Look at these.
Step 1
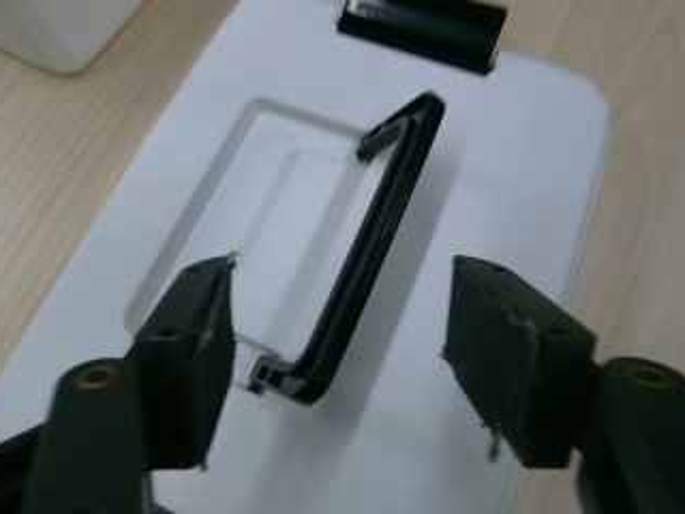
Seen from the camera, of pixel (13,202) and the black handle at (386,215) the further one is pixel (13,202).
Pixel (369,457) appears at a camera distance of 15.3 cm.
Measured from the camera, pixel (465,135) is 19.4 cm away.
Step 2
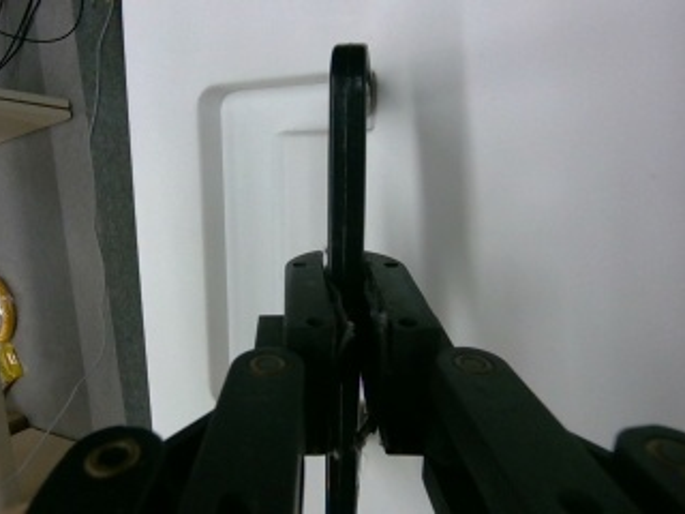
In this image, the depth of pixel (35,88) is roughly 148.8 cm.
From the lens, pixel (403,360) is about 7.8 cm away.
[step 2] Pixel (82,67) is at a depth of 137.2 cm.
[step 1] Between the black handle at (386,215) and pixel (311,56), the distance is 10.3 cm.
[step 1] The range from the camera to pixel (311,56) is 20.6 cm.
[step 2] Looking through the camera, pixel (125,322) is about 140.8 cm away.
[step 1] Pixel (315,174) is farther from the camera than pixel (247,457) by 3.8 cm.
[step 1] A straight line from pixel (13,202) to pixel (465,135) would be 21.1 cm long.
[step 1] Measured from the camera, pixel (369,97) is 19.8 cm away.
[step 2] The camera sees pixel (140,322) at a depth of 137.4 cm.
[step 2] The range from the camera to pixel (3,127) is 142.5 cm.
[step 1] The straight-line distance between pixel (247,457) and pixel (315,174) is 10.9 cm.
